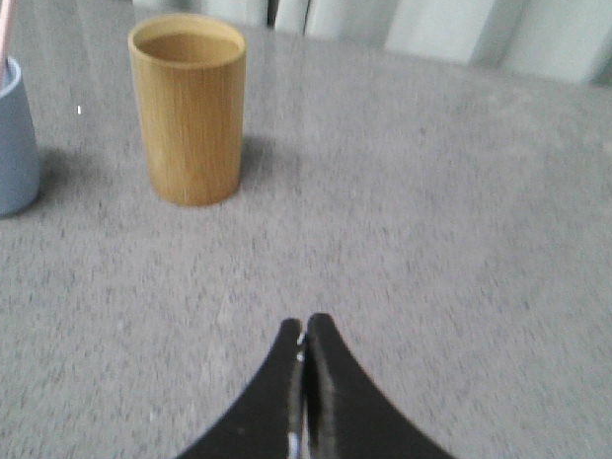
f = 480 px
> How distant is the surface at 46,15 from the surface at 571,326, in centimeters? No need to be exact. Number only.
68
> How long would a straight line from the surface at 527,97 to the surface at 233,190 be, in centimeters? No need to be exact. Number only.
43
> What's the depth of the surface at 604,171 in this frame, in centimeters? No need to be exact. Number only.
54
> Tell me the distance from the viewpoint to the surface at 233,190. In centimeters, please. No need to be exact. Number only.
43
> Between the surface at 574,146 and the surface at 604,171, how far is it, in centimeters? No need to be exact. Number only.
5
